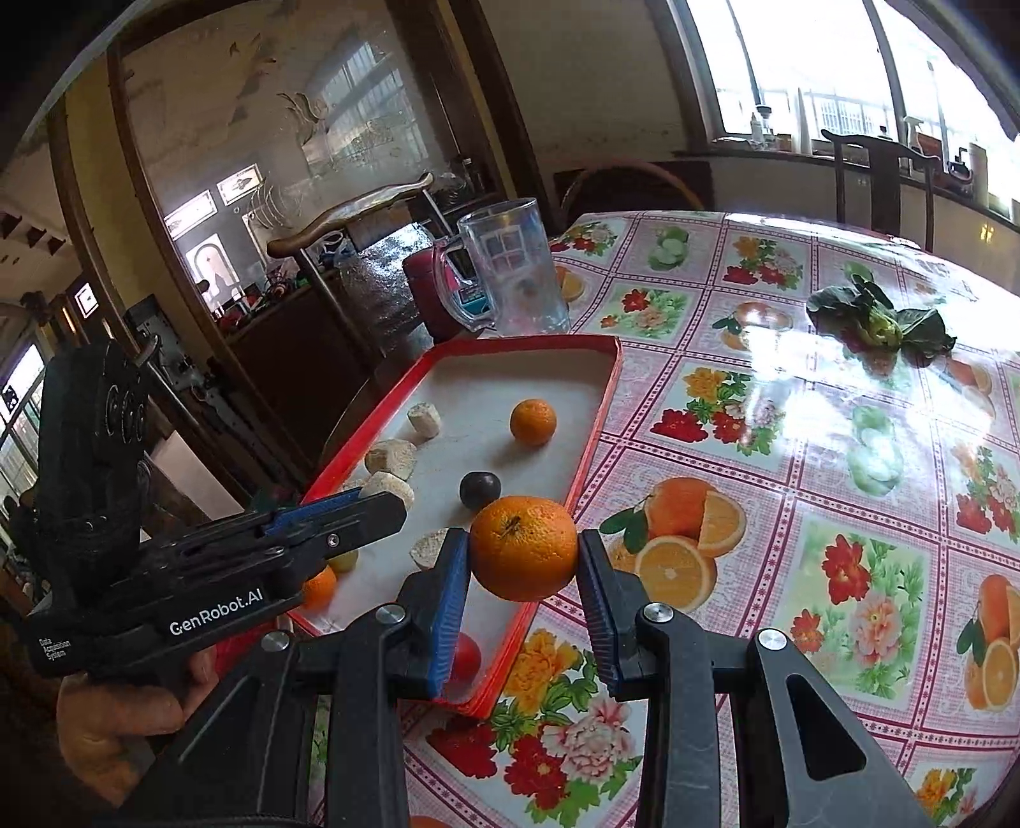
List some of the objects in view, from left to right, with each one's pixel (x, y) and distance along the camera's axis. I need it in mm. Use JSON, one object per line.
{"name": "red tomato", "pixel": [466, 661], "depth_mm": 165}
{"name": "red and white tray", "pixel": [474, 386], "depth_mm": 375}
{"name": "clear glass mug", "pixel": [506, 243], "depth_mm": 332}
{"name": "wooden chair", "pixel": [646, 169], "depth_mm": 1354}

